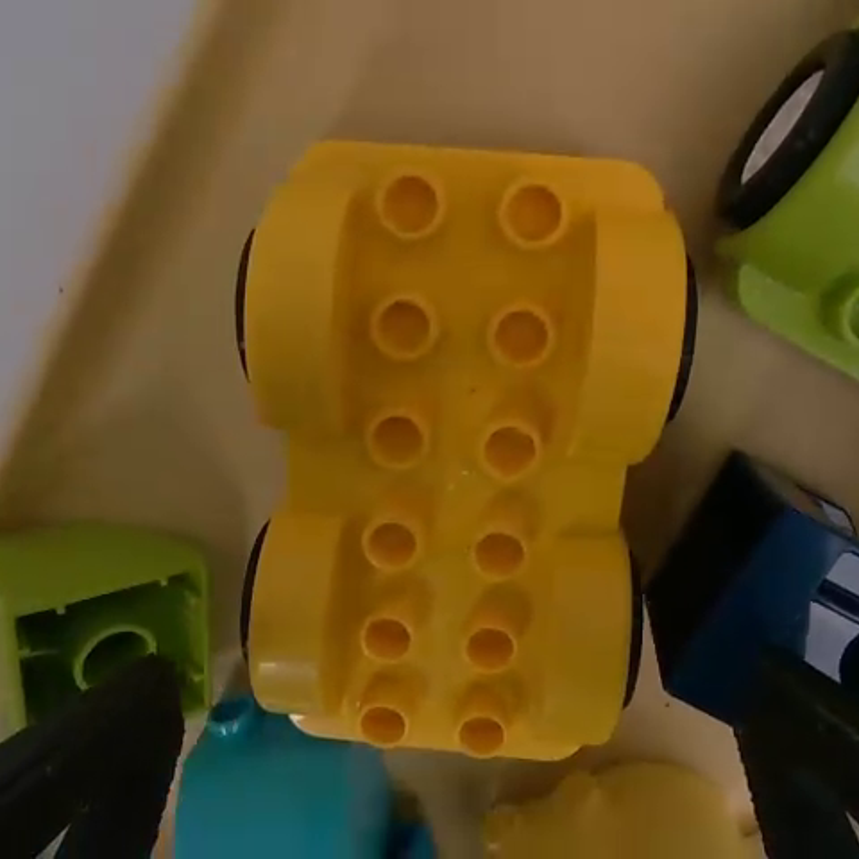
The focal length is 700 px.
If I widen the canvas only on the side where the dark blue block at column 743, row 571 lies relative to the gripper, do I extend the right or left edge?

right

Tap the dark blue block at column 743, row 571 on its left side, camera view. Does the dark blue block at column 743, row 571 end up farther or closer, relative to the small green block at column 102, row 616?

farther

